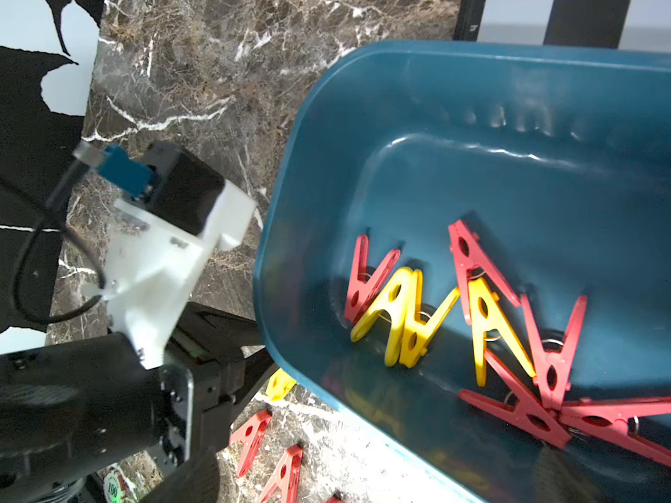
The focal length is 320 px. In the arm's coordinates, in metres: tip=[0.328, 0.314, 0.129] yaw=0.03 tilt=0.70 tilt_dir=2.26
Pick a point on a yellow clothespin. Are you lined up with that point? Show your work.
Yellow clothespin: pixel (488, 318)
Going straight down, the gripper lands at: (459, 386)
Offset right in the image ≈ 0.019 m
Offset up in the image ≈ 0.037 m
Image right, in the arm's axes = (cos(yaw), sin(yaw)) = (cos(0.03), sin(0.03)) = (1.000, 0.030)
Image up, in the arm's axes = (-sin(yaw), cos(yaw)) = (-0.030, 1.000)
Move = offset right * image right + offset up * image up = 0.019 * (1.000, 0.030) + 0.037 * (-0.030, 1.000) = (0.018, 0.038) m
New position = tip + move = (0.328, 0.314) + (0.018, 0.038) = (0.346, 0.352) m
Distance to move = sqrt(0.018^2 + 0.038^2) = 0.042 m
Lined up (within 0.02 m)? 0.042 >= 0.02, so no
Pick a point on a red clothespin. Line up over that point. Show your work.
Red clothespin: pixel (251, 431)
Going straight down, the gripper lands at: (459, 386)
Offset right in the image ≈ -0.165 m
Offset up in the image ≈ -0.050 m
Image right, in the arm's axes = (cos(yaw), sin(yaw)) = (cos(0.03), sin(0.03)) = (1.000, 0.030)
Image up, in the arm's axes = (-sin(yaw), cos(yaw)) = (-0.030, 1.000)
Move = offset right * image right + offset up * image up = -0.165 * (1.000, 0.030) + (-0.050) * (-0.030, 1.000) = (-0.164, -0.055) m
New position = tip + move = (0.328, 0.314) + (-0.164, -0.055) = (0.164, 0.259) m
Distance to move = sqrt((-0.164)^2 + (-0.055)^2) = 0.173 m
Lined up to begin with (within 0.02 m)? 0.173 >= 0.02, so no
